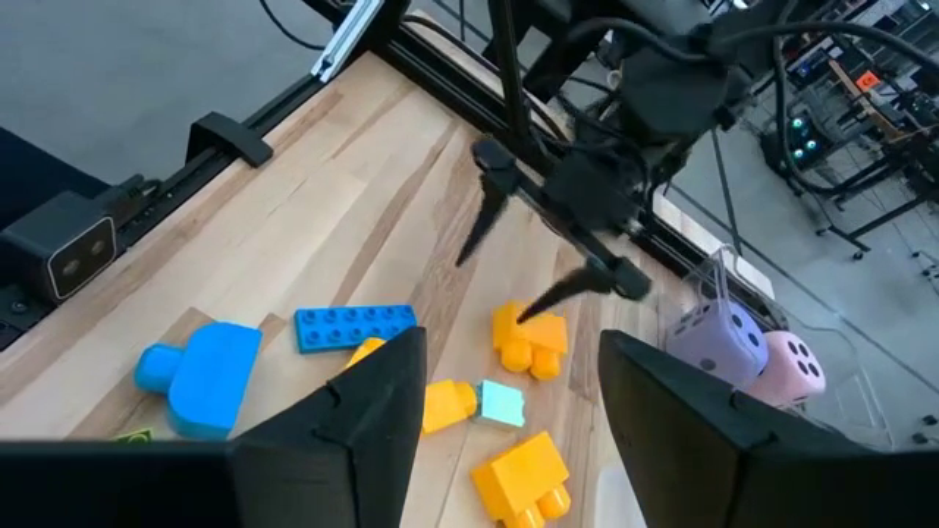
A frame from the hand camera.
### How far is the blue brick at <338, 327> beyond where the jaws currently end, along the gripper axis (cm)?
21.9 cm

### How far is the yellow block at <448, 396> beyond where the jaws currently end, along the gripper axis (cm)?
19.8 cm

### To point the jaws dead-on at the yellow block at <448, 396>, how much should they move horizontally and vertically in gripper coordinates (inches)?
1.0 in to the left, 6.2 in down

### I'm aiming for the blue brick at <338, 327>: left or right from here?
Left

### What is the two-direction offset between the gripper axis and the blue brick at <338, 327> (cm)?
10.8 cm to the left, 11.1 cm down

